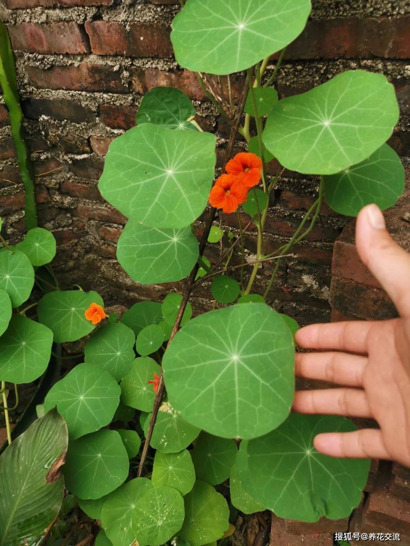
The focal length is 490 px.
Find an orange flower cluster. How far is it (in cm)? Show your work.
Location: (235, 181)
Edges: (217, 208), (255, 155)
Apparent span = √((255 − 217)² + (208 − 155)²) = 65 px
True span ≈ 6.5 cm
Depth = focal length × true span / apparent span = 490 × 6.5 / 65 = 49.0 cm
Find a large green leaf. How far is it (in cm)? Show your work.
Location: (333, 123)
Edges: (270, 150), (395, 96)
Apparent span = √((395 − 270)² + (150 − 96)²) = 136 px
True span ≈ 12.1 cm
Depth = focal length × true span / apparent span = 490 × 12.1 / 136 = 43.6 cm
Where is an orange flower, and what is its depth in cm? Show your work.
Location: (227, 193)
Edges: (216, 208), (239, 180)
Apparent span = √((239 − 216)² + (208 − 180)²) = 36 px
True span ≈ 3.6 cm
Depth = focal length × true span / apparent span = 490 × 3.6 / 36 = 49.0 cm
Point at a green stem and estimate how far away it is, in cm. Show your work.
Location: (276, 68)
Edges: (267, 87), (286, 46)
Apparent span = √((286 − 267)² + (87 − 46)²) = 45 px
True span ≈ 4.7 cm
Depth = focal length × true span / apparent span = 490 × 4.7 / 45 = 51.2 cm
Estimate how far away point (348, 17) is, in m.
0.502
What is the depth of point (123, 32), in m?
0.623
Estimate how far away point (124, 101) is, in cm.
68.2
